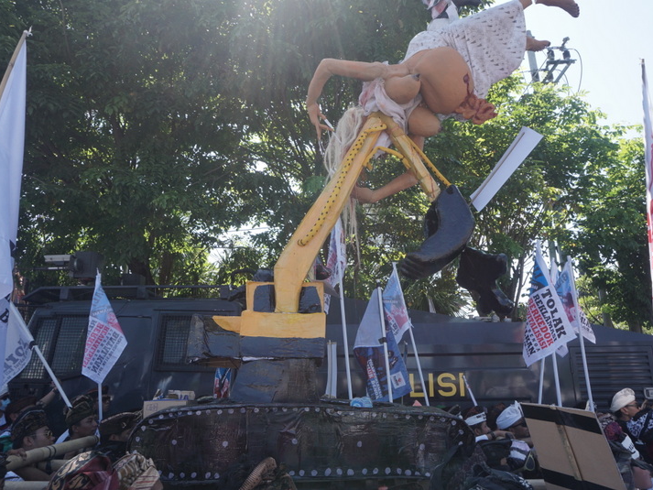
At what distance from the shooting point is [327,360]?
24.6 ft

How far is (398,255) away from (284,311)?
10.3 metres

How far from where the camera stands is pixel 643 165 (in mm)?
16924

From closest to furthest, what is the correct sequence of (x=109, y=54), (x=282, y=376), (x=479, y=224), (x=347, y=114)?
(x=282, y=376) < (x=347, y=114) < (x=109, y=54) < (x=479, y=224)

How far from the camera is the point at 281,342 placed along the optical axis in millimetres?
3431

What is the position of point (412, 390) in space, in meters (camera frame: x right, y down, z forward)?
(1.07, 1.80, 7.54)

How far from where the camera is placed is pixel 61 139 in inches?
457

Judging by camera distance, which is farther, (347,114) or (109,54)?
(109,54)

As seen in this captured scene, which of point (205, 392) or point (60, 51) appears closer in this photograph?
point (205, 392)

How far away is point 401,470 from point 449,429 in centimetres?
33

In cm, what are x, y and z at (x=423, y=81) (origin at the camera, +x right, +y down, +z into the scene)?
(65, -110, 408)

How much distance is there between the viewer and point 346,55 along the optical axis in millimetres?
10940

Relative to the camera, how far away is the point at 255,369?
3392mm

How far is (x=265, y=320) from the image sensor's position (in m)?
3.48

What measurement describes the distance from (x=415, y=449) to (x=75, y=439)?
331 cm

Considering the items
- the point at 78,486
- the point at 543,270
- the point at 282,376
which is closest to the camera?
the point at 78,486

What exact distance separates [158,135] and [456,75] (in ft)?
29.7

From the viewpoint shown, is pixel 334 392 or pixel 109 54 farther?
pixel 109 54

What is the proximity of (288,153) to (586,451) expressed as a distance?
10996 mm

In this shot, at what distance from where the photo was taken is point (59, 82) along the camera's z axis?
10.9 meters

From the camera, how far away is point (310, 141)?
1265cm

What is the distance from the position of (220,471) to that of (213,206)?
832cm

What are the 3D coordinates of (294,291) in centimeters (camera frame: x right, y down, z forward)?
(-19, 27, 359)
